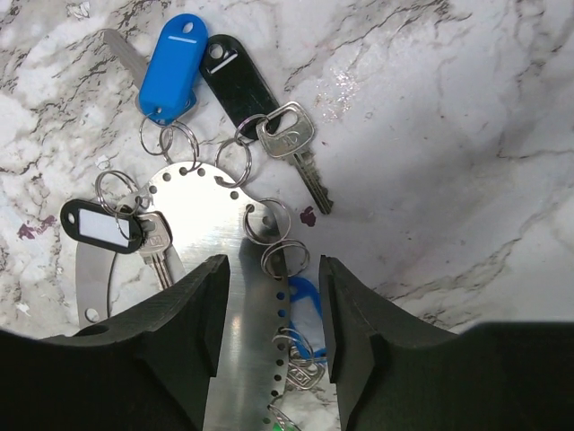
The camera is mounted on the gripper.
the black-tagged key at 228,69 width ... 0.022m
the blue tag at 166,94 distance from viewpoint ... 0.149m
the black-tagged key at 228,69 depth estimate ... 0.155m
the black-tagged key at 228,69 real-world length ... 0.037m
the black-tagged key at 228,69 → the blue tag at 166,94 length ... 0.029m
